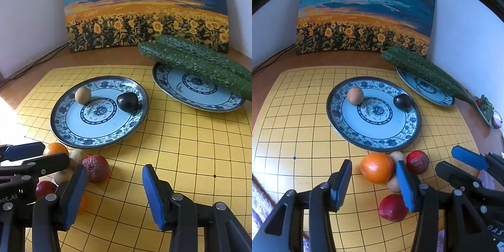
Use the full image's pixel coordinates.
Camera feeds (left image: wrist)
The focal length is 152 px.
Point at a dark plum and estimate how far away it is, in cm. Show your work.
Location: (127, 101)
Endpoints: (119, 108), (138, 97)
Size in the image = sqrt((138 - 119)^2 + (108 - 97)^2) = 22 px
True size: about 2.8 cm
Depth = focal length * true size / size in the image = 152 * 2.8 / 22 = 19.3 cm
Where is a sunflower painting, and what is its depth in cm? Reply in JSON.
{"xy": [144, 13], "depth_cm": 31.6}
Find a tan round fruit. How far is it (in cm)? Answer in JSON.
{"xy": [82, 95], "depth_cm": 22.6}
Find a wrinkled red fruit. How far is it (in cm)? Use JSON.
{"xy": [96, 168], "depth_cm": 14.3}
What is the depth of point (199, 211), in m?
0.066
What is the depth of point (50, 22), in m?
0.404
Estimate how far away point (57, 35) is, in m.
0.448
